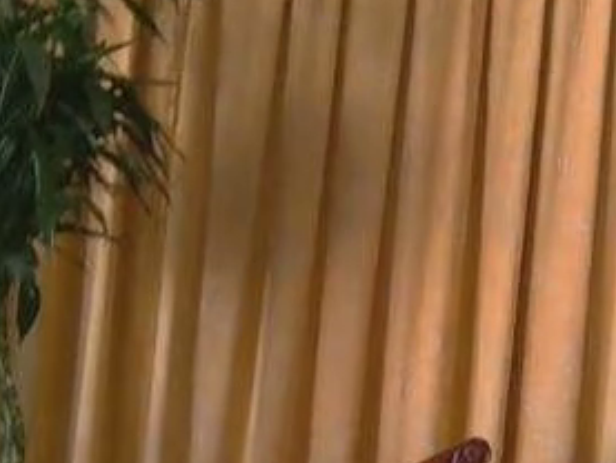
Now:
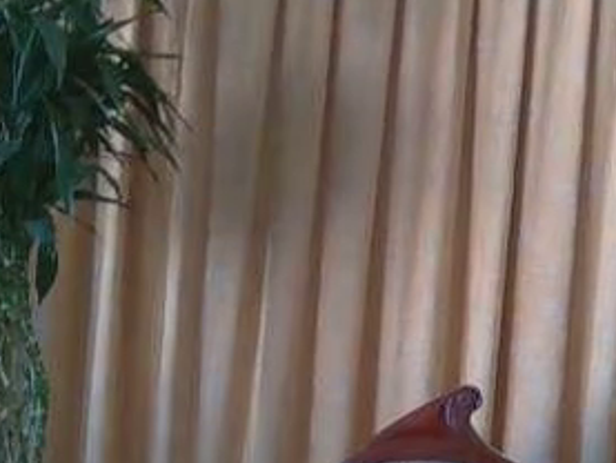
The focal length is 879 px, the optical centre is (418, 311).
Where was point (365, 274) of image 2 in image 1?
[368, 315]
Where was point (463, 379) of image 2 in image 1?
[471, 431]
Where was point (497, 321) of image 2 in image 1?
[506, 366]
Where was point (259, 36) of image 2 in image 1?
[260, 65]
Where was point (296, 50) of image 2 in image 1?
[299, 79]
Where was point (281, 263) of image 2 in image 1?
[279, 302]
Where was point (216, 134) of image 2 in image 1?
[214, 166]
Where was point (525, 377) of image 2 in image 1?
[536, 426]
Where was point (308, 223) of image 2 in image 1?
[308, 260]
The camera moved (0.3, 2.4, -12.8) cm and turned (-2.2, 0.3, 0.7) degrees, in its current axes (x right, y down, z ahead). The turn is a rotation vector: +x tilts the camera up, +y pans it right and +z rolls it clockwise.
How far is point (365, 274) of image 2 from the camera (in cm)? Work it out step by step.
In image 1: (368, 315)
Lens distortion: small
Without the rotation = (368, 315) rotated by (2.2, -0.3, -0.7) degrees = (363, 282)
Disparity in y = 282 - 274 = 8 px, too small to triangulate
Depth by eye ~ 242.4 cm
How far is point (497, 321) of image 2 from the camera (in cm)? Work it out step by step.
In image 1: (506, 366)
Lens distortion: small
Without the rotation = (506, 366) rotated by (2.2, -0.3, -0.7) degrees = (502, 331)
Disparity in y = 331 - 321 = 10 px
Pixels from centre = 331 - 311 = 20 px
Depth = (focal length * move down - pixels from centre * move ahead) / disparity = (879 * 2.4 - 20 * (-12.8)) / 10 = (2109.6 - (-256)) / 10 = 2365.6 / 10 = 236.6 cm
